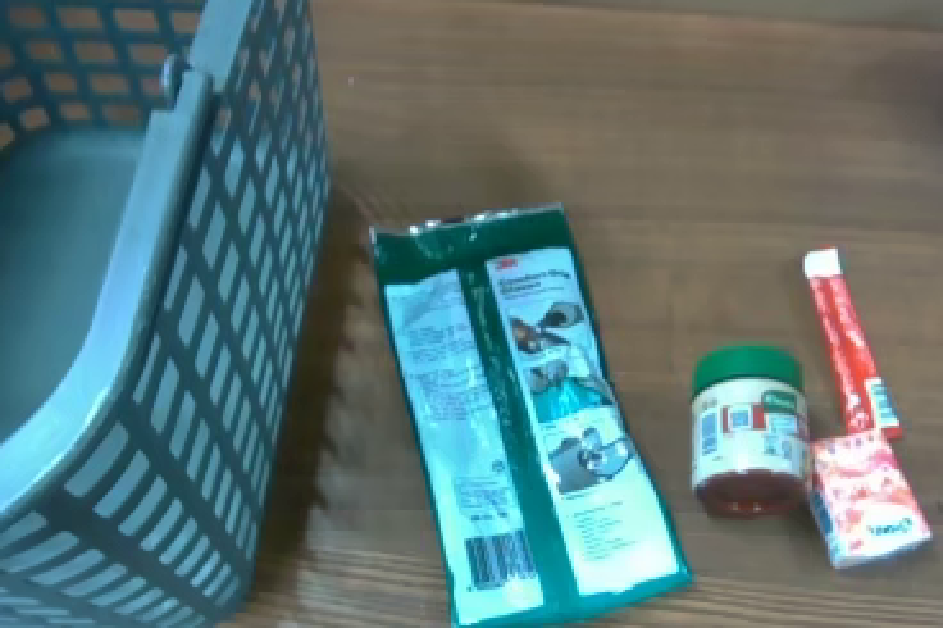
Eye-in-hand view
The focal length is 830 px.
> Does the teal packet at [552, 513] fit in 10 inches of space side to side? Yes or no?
Yes
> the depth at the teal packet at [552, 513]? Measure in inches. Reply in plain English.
I'd say 19.2 inches.
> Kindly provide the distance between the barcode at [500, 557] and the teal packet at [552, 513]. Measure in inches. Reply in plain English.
Looks like 1.6 inches.
